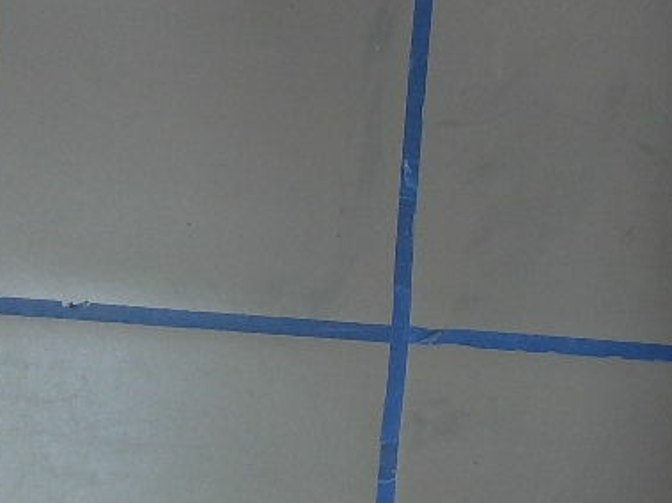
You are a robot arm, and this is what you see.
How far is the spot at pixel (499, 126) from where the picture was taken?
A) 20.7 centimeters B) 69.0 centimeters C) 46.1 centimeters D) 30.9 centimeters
C
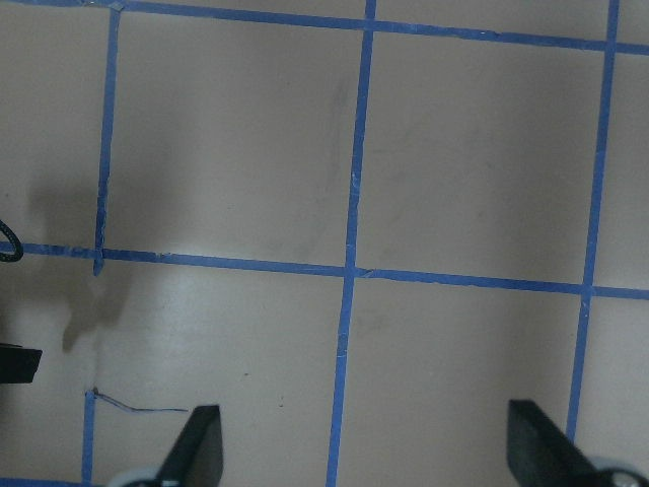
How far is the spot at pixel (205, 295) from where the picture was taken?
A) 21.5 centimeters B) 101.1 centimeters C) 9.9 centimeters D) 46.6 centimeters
D
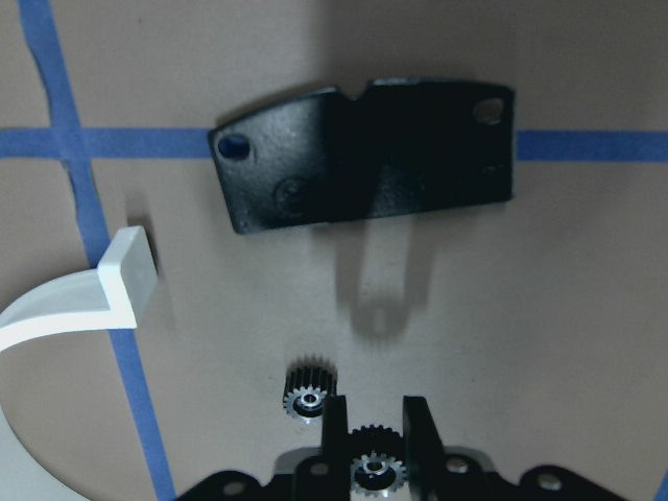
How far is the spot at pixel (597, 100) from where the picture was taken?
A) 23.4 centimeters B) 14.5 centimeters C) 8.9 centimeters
B
